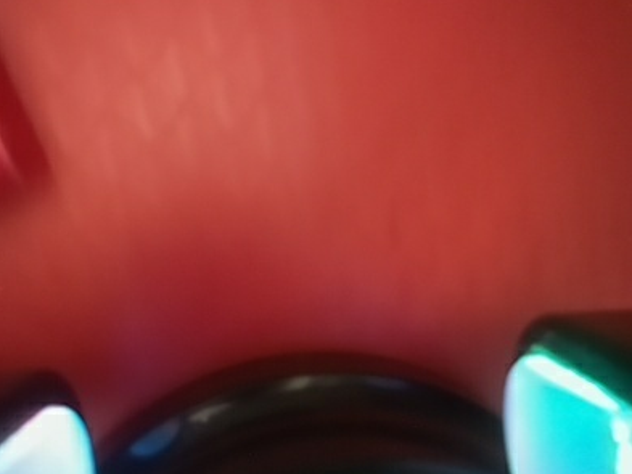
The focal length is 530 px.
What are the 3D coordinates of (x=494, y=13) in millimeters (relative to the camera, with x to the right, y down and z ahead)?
(31, -39, 90)

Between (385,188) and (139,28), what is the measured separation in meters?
0.05

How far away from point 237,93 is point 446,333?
5.5 cm

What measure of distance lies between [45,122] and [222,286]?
3.8 cm

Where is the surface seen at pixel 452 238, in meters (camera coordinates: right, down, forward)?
(0.024, 0.000, 0.093)

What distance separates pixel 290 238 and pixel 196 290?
0.057ft

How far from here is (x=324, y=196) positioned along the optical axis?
0.09 metres

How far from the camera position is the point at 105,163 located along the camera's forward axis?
82mm

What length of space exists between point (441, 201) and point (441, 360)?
0.093 ft

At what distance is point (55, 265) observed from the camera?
82 mm

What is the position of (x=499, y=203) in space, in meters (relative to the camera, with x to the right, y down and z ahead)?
(0.032, -0.006, 0.094)

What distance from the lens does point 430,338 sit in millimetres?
95

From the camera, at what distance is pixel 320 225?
8.9 cm

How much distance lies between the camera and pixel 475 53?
9.1 cm

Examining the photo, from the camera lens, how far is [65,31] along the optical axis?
7.8 centimetres

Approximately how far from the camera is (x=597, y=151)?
0.10m

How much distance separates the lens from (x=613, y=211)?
9.7 cm

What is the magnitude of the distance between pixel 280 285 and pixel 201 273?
13 mm
